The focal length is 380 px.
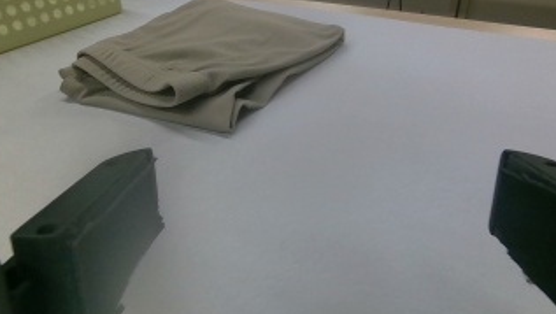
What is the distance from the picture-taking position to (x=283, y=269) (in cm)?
17.0

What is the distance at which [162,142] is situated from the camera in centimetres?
25.1

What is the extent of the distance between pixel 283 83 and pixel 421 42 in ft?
0.499

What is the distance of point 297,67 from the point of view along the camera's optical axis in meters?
0.314

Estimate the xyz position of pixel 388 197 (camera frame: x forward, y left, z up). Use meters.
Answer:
(0.200, -0.058, -0.021)

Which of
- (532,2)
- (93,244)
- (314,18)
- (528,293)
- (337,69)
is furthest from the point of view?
(532,2)

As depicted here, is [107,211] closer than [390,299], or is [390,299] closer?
[107,211]

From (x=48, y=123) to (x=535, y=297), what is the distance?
12.12 inches

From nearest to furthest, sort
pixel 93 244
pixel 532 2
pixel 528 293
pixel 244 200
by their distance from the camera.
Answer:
1. pixel 93 244
2. pixel 528 293
3. pixel 244 200
4. pixel 532 2

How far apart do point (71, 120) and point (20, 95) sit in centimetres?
7.4

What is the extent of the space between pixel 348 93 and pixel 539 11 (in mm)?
1341

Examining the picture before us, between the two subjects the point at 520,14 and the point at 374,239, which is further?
the point at 520,14

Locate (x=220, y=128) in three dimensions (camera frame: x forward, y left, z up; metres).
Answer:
(0.255, 0.038, 0.019)

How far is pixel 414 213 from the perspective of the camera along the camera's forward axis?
19.0 cm

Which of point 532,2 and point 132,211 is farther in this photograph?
point 532,2

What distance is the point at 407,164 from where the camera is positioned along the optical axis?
0.220 m

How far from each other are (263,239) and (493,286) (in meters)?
0.100

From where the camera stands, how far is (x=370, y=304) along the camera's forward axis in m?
0.154

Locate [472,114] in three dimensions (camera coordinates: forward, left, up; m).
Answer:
(0.257, -0.134, 0.029)

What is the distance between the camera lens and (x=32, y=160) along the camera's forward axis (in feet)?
0.798

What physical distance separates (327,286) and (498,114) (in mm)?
181

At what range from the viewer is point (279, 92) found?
0.972 ft

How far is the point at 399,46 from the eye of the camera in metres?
0.357
